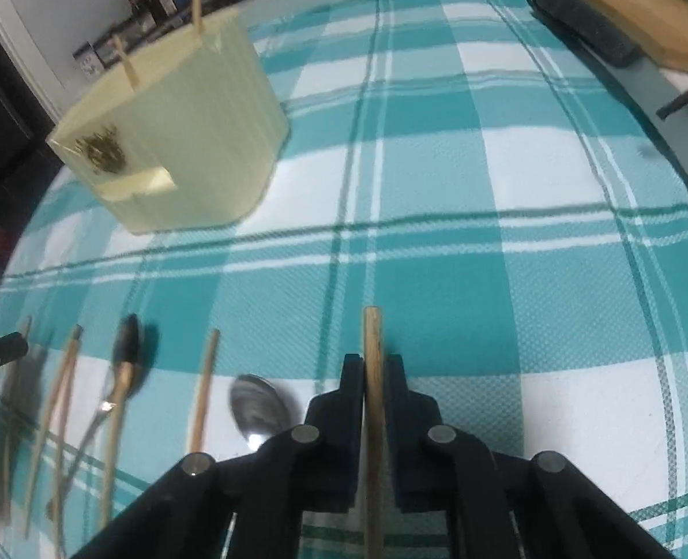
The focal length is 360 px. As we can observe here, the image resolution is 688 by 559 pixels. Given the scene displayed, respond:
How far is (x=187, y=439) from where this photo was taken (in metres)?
0.173

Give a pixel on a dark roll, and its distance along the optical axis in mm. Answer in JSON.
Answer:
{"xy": [584, 22], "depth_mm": 220}

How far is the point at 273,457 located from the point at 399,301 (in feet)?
0.417

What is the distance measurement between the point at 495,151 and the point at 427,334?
13.8 cm

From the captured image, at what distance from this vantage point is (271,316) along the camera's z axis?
0.198 m

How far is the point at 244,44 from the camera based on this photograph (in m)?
0.207

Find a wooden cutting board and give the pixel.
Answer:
[659,22]

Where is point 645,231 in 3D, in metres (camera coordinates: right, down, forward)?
(0.179, -0.028, 0.154)

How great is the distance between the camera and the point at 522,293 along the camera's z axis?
16.2 centimetres

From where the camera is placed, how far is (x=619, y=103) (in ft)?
0.691

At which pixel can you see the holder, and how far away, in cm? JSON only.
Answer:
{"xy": [175, 142], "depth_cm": 18.3}

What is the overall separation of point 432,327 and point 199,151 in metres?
0.170

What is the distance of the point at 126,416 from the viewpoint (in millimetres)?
190

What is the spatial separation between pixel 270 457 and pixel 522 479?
5.1 cm

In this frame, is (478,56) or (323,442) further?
(478,56)

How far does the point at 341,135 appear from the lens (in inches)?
10.45

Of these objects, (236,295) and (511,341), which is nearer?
(511,341)

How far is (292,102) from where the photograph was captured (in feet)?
1.039

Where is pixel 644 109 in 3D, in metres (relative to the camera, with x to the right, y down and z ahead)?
(0.236, -0.135, 0.180)

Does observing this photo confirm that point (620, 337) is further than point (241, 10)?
No
